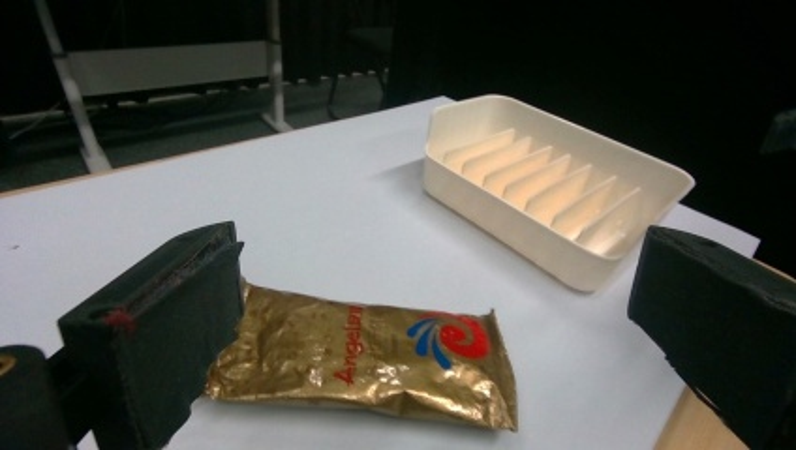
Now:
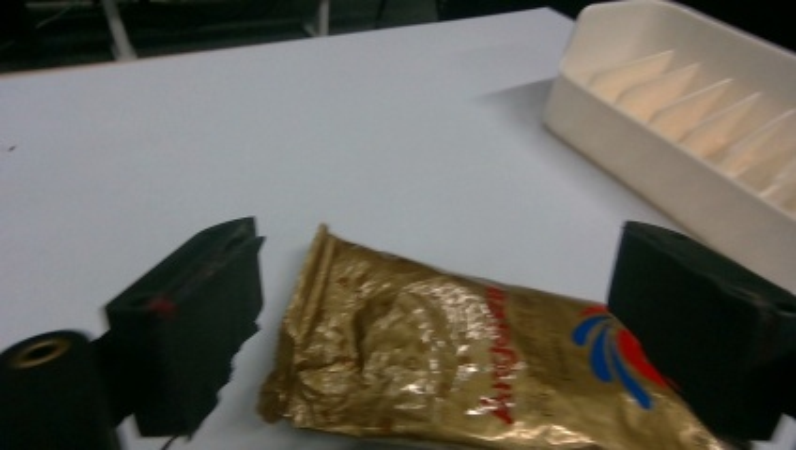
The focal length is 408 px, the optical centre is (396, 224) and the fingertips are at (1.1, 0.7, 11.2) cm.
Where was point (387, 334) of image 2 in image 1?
[279, 341]
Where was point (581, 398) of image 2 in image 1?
[403, 367]
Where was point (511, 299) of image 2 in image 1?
[367, 312]
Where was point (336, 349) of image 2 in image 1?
[246, 354]
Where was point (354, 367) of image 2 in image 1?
[256, 363]
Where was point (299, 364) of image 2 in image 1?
[220, 365]
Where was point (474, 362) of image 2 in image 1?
[333, 352]
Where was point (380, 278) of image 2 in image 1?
[278, 307]
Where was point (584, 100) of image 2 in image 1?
[443, 171]
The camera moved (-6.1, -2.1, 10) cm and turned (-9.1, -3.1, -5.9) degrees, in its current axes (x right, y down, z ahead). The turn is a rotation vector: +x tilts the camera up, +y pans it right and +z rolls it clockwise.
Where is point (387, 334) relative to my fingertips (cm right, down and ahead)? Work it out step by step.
Match in image 1: (279, 341)
Lens distortion: small
Corrected for the turn = (279, 341) rotated by (9.1, 3.1, 5.9) degrees = (298, 261)
Parallax in x = 298 - 387 = -89 px
Pixels from centre = 298 - 396 = -98 px
Depth = (focal length · move right - pixels from centre · move ahead) / parallax = (408 · (-6.1) - (-98) · 10) / (-89) = (-2488.8 - (-980)) / (-89) = -1508.8 / (-89) = 17.0 cm
Right of the camera = (x - centre x) · depth / focal length = (387 - 396) · 17.0 / 408 = -0.4 cm
Down from the camera = (y - centre y) · depth / focal length = (334 - 224) · 17.0 / 408 = 4.6 cm
From the fingertips = (right, down, depth) - fingertips = (-0.4, 4.6, 17.0) - (1.1, 0.7, 11.2) = (-1.5, 3.9, 5.8) cm
Between the fingers? no
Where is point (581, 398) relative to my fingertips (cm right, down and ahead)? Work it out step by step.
Match in image 1: (403, 367)
Lens distortion: small
Corrected for the turn = (403, 367) rotated by (9.1, 3.1, 5.9) degrees = (413, 299)
Parallax in x = 413 - 581 = -168 px
Pixels from centre = 413 - 396 = 17 px
Depth = (focal length · move right - pixels from centre · move ahead) / parallax = (408 · (-6.1) - 17 · 10) / (-168) = (-2488.8 - 170) / (-168) = -2658.8 / (-168) = 15.8 cm
Right of the camera = (x - centre x) · depth / focal length = (581 - 396) · 15.8 / 408 = 7.2 cm
Down from the camera = (y - centre y) · depth / focal length = (398 - 224) · 15.8 / 408 = 6.7 cm
From the fingertips = (right, down, depth) - fingertips = (7.2, 6.7, 15.8) - (1.1, 0.7, 11.2) = (6.1, 6.0, 4.6) cm
Between the fingers? no
